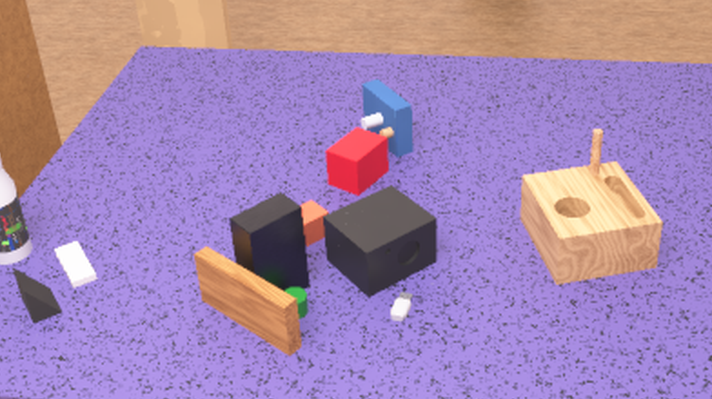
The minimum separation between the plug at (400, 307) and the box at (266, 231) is 9.0cm.
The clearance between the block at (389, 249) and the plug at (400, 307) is 1.9cm.
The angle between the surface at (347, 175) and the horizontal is 90°.
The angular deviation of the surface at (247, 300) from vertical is 0°.
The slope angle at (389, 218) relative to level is 0°.
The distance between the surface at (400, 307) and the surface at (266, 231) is 14.7cm.
